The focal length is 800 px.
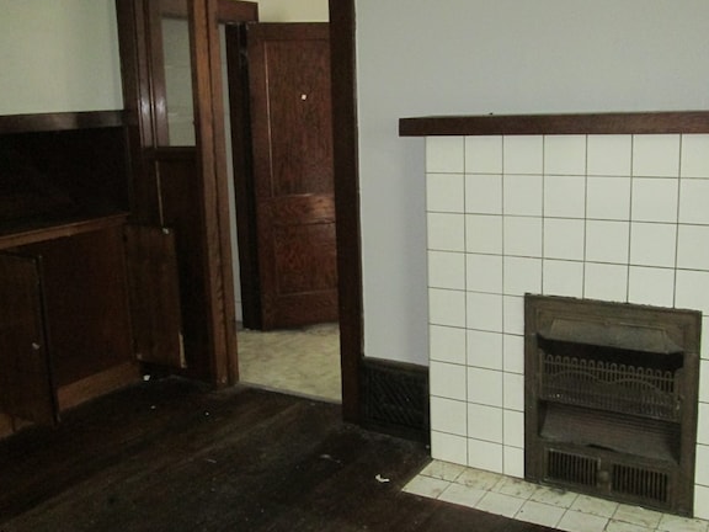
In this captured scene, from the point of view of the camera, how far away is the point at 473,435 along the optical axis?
2904 mm

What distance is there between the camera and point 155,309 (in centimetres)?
381

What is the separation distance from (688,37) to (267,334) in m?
2.92

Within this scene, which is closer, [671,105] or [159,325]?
[671,105]

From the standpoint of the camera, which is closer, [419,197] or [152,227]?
[419,197]

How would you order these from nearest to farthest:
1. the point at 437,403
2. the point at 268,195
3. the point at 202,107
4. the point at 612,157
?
the point at 612,157 → the point at 437,403 → the point at 202,107 → the point at 268,195

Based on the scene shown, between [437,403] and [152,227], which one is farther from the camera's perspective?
[152,227]

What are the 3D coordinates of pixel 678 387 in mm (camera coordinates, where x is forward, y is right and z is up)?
(2488, 1002, -374)

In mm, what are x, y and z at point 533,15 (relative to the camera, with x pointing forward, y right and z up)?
(2640, 592, 828)

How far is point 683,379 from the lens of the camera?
2476mm

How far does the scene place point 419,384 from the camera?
10.2 feet

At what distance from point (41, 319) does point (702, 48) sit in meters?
2.47

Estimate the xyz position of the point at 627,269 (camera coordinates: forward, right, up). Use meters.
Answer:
(2.50, 0.85, -0.01)

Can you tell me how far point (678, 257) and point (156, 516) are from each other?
1856 mm

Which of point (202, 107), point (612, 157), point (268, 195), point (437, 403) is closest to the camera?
point (612, 157)

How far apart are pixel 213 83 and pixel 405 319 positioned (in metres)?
1.40

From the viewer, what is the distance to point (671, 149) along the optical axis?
7.74 ft

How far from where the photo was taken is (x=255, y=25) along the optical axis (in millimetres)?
4318

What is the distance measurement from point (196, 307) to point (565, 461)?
74.5 inches

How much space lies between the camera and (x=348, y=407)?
333 cm

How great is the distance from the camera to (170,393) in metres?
3.76

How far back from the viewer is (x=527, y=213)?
104 inches

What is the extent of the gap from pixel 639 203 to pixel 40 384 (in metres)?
2.30
